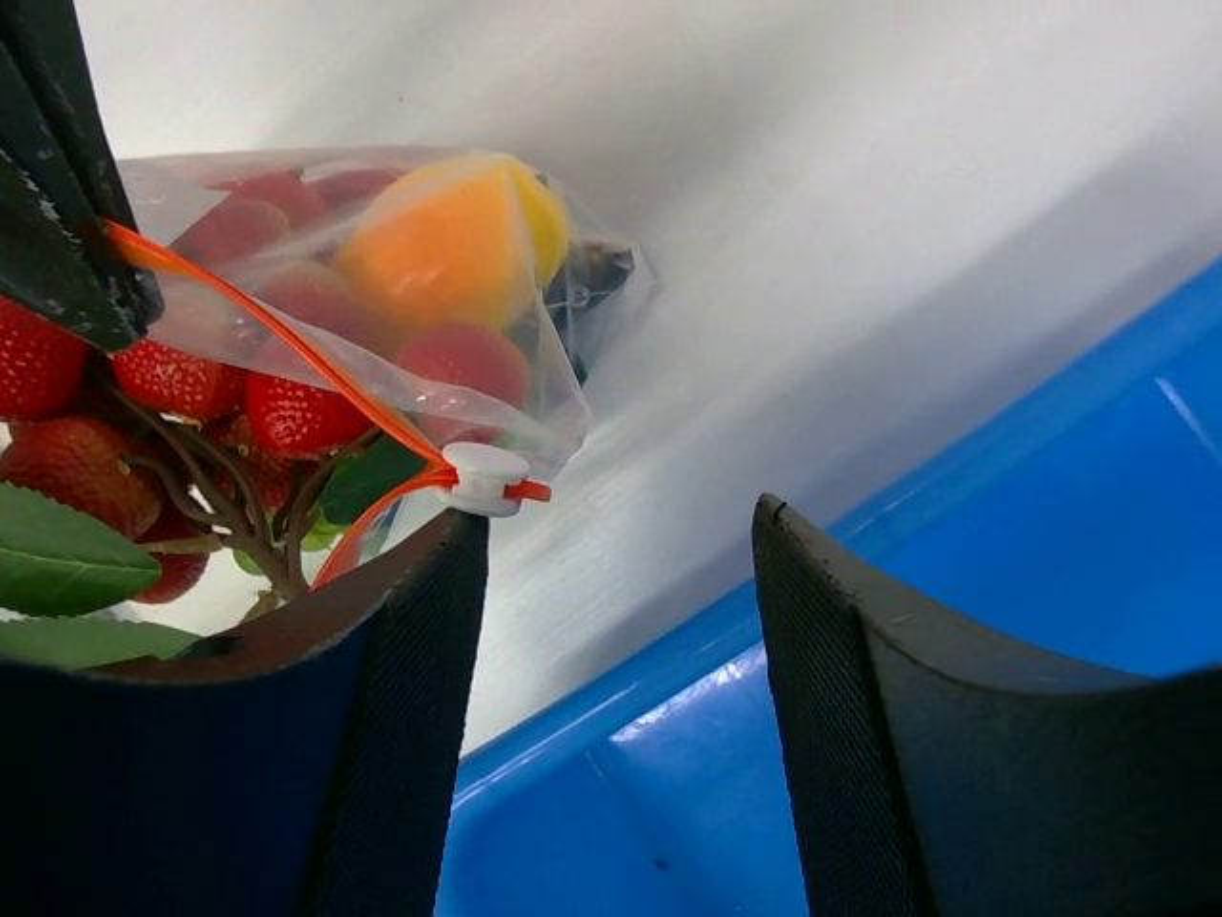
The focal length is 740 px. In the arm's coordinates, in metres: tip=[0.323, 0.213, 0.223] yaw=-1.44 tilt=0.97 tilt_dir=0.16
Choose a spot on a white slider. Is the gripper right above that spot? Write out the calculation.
White slider: pixel (487, 478)
Spot straight below the gripper: (641, 526)
Gap right in the picture ~ -0.027 m
Gap up in the picture ~ 0.013 m
Picture right, in the arm's axes = (cos(yaw), sin(yaw)) = (cos(-1.44), sin(-1.44)) = (0.130, -0.991)
Picture up, in the arm's axes = (-sin(yaw), cos(yaw)) = (0.991, 0.130)
Move = gap right * picture right + gap up * picture up = -0.027 * (0.130, -0.991) + 0.013 * (0.991, 0.130) = (0.009, 0.028) m
New position = tip + move = (0.323, 0.213) + (0.009, 0.028) = (0.332, 0.241) m
Distance to move = sqrt(0.009**2 + 0.028**2) = 0.029 m
Lined up (within 0.02 m)? 0.029 >= 0.02, so no
